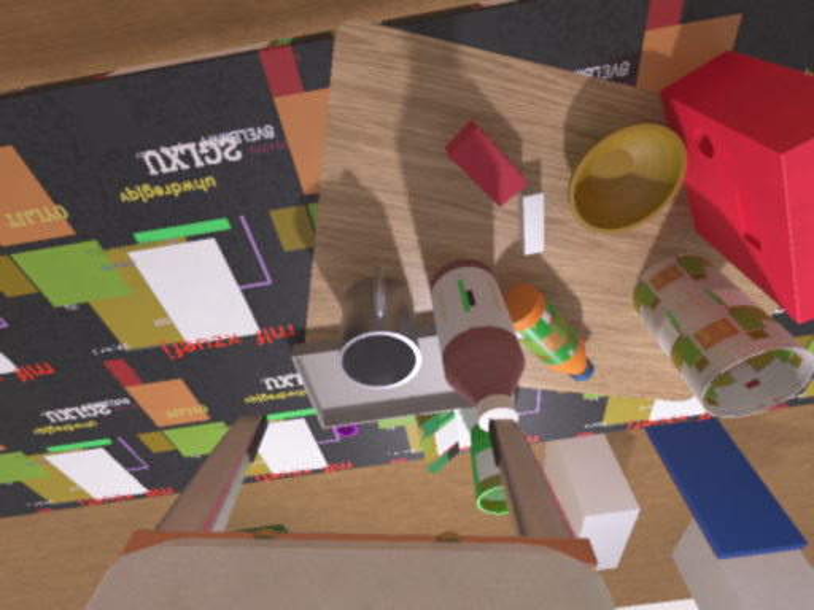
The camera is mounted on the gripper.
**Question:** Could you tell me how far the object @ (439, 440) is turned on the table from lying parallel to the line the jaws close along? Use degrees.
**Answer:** approximately 81 deg

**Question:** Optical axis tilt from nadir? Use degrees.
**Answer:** approximately 39 deg

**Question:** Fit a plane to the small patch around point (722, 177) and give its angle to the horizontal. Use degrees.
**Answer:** approximately 90 deg

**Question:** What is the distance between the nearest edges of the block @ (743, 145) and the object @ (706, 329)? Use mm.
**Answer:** approximately 23 millimetres

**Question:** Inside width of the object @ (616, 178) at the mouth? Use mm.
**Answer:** approximately 88 millimetres

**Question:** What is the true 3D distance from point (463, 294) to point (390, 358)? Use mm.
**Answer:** approximately 112 millimetres

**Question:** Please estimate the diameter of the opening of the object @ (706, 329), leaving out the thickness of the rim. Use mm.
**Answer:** approximately 89 millimetres

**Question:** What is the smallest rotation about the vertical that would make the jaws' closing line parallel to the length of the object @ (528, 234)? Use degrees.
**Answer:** approximately 79 deg

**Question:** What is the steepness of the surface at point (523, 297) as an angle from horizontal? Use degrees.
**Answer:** approximately 90 deg

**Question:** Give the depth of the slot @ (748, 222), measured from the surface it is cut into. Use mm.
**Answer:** approximately 3 millimetres

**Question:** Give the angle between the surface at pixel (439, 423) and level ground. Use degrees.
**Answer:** approximately 34 deg

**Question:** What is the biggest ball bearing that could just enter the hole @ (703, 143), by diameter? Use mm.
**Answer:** approximately 25 millimetres

